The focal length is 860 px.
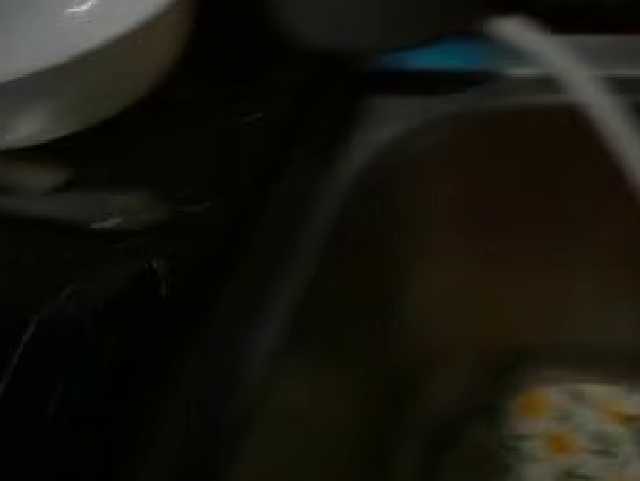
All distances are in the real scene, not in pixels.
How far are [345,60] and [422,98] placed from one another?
0.120ft

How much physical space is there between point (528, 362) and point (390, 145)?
15.3cm

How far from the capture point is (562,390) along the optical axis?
44.5 centimetres

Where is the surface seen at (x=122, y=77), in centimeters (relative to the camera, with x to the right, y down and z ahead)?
(-7.3, -6.1, 31.6)

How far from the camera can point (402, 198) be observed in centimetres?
37.2

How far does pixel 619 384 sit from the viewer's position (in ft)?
1.455

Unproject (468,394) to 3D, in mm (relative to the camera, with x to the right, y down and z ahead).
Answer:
(76, 78, 446)

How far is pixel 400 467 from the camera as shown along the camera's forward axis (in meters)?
0.427

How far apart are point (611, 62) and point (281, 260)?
0.167 metres

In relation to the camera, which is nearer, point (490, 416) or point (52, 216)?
point (52, 216)

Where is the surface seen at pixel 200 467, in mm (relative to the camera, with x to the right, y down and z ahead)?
(-36, 68, 268)

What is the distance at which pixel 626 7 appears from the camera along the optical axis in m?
0.373

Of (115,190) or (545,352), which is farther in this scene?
(545,352)

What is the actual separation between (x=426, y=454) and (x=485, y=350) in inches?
2.33

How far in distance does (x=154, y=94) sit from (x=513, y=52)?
15.6cm

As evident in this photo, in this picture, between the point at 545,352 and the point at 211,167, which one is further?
the point at 545,352

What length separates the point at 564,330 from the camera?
0.428 m

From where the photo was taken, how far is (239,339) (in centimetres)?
29.3

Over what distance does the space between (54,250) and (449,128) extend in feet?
0.552

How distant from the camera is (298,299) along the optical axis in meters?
0.316

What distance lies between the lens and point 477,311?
42.6 centimetres
